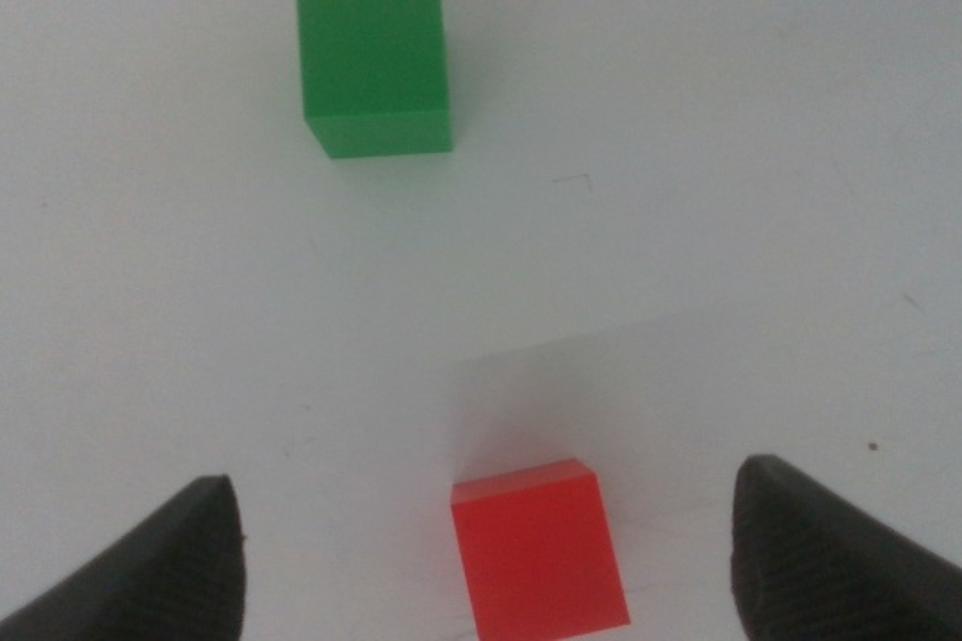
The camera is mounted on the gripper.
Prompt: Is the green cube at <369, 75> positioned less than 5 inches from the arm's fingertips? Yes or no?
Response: No.

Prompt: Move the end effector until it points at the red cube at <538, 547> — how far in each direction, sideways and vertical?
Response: Right by 0.7 inches; down by 3.1 inches.

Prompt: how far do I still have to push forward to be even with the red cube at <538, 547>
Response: Approx. 4.1 inches.

